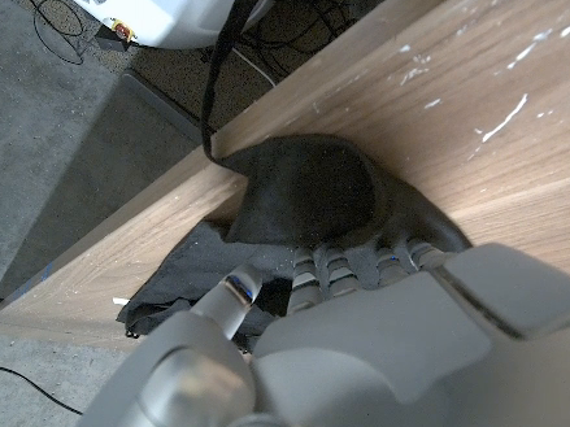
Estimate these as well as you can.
From the look of it, the spot at pixel <523, 225> is 6.6 inches from the camera.
Between the spot at pixel <74, 216> and the spot at pixel <395, 5>, the one lying at greater depth is the spot at pixel <74, 216>.
Of the spot at pixel <151, 88> and the spot at pixel <323, 156>, the one with the larger depth is the spot at pixel <151, 88>.
From where the picture was taken, the spot at pixel <112, 157> is about 43.3 inches away.
